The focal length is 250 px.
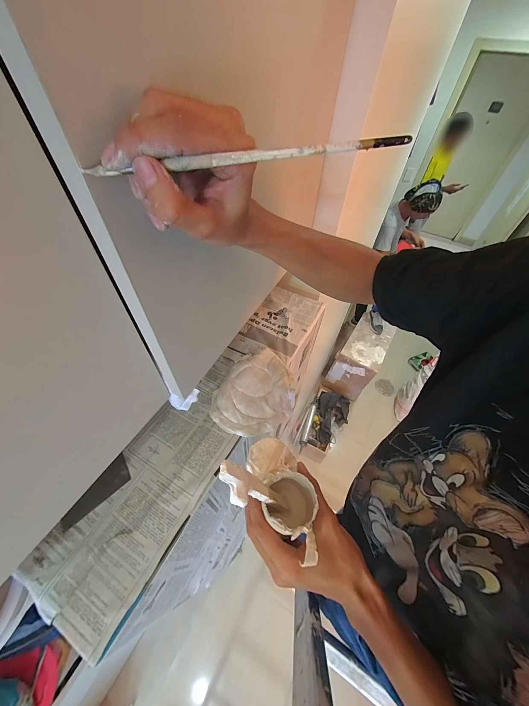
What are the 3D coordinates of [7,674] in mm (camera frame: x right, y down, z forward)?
(-760, 950, 750)

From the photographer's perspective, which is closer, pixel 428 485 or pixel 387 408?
pixel 428 485

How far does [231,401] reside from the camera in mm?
459

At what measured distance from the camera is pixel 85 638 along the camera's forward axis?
289 millimetres

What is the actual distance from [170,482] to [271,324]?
38.4cm

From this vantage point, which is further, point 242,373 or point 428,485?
point 242,373

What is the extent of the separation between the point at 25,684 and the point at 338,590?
1.201 meters

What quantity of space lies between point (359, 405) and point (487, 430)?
7.657 ft

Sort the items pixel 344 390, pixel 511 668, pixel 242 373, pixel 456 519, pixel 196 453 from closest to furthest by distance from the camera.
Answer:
pixel 511 668 < pixel 456 519 < pixel 196 453 < pixel 242 373 < pixel 344 390

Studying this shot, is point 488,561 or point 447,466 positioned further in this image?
point 447,466

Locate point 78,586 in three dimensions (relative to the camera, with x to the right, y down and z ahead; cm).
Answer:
(-23.3, 29.2, 31.7)

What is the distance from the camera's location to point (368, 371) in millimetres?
2089

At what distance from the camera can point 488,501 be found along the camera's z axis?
248mm

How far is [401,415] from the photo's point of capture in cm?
233.3

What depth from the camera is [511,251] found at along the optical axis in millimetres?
236

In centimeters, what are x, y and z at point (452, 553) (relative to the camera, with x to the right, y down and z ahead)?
(19.6, 20.9, 26.4)

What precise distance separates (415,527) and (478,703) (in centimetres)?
13.5

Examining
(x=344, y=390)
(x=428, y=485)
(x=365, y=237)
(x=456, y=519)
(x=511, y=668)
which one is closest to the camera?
(x=511, y=668)

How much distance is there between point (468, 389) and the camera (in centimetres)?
27.3

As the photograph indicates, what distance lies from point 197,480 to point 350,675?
0.385 metres

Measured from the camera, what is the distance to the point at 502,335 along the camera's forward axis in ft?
0.769

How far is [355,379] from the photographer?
224.5 centimetres

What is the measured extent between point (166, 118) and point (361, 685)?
0.709 metres
